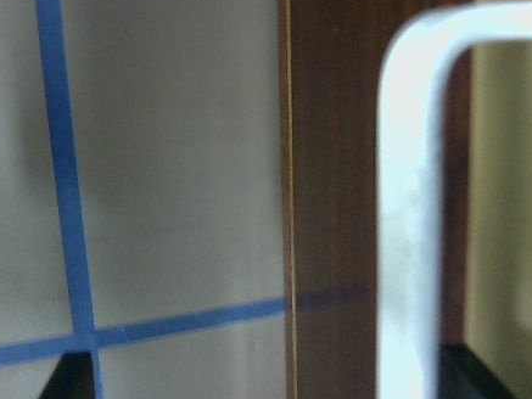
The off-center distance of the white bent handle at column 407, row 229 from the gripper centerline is 2.9 cm right.
